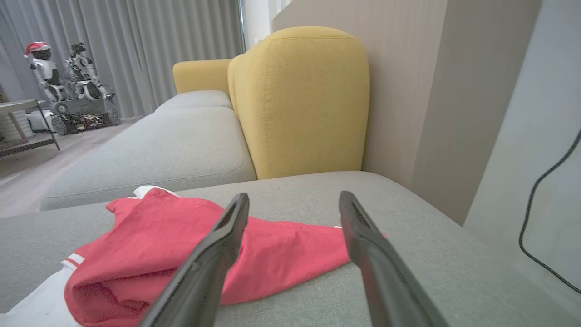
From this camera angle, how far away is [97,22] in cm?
270.1

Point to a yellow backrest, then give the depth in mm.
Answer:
[299, 100], 528 mm

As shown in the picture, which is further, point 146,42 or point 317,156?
point 146,42

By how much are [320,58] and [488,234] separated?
64.0 centimetres

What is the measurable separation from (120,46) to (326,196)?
12.653 feet

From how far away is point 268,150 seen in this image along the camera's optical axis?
1.925 ft

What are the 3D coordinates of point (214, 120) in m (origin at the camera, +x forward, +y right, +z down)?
(1.094, -0.378, -0.302)

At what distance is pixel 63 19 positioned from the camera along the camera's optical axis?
2.59 meters

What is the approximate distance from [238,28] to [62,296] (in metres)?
3.76

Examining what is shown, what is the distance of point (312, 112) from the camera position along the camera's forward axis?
1.791 ft

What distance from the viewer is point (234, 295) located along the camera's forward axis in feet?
0.72

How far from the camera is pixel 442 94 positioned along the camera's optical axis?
1.476 ft

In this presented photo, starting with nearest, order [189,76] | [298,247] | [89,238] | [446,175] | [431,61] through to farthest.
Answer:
[298,247]
[89,238]
[431,61]
[446,175]
[189,76]

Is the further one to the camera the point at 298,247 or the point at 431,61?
the point at 431,61

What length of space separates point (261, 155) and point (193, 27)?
3.40 metres

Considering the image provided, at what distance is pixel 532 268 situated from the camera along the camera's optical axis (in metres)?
0.49

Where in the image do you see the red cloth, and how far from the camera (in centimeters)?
[282, 258], 25.1 centimeters

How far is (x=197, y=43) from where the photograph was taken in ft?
10.19

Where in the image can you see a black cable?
[528,210]

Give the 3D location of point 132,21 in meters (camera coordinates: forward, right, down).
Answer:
(2.806, -2.064, -2.088)
